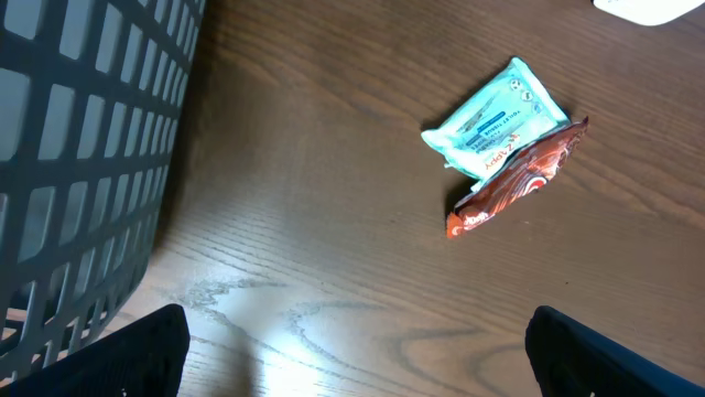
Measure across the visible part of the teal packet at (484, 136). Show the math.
True size ~ 12.6 cm
Edge pixels: (449, 166), (544, 88)
Apparent size = sqrt((544 - 449)**2 + (166 - 88)**2) = 123 px
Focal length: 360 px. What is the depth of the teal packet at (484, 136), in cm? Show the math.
Distance from the camera = focal length * true size / apparent size = 360 * 12.6 / 123 = 36.9 cm
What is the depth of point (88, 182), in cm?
16.3
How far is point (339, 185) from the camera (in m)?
0.351
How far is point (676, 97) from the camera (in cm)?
40.0
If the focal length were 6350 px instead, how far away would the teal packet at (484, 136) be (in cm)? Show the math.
Distance from the camera = focal length * true size / apparent size = 6350 * 12.6 / 123 = 650.5 cm
